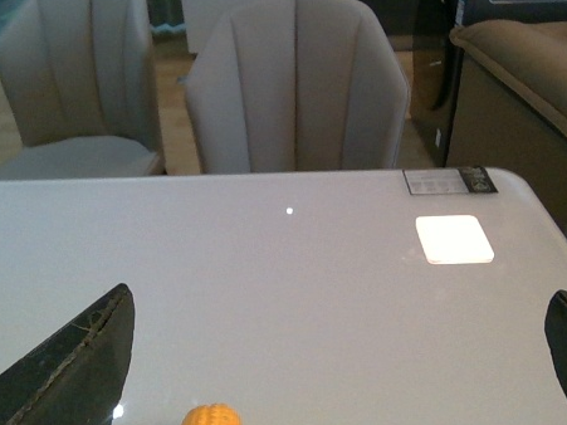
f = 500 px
depth of the spot at (426, 208)
roughly 75 cm

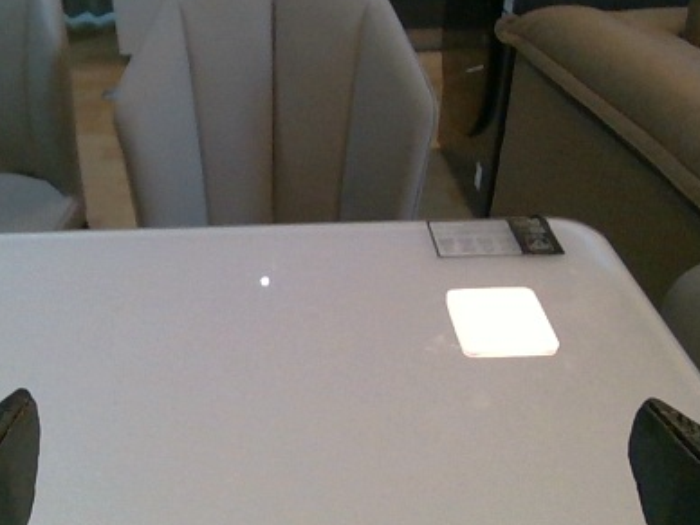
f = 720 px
depth of the spot at (406, 172)
roughly 99 cm

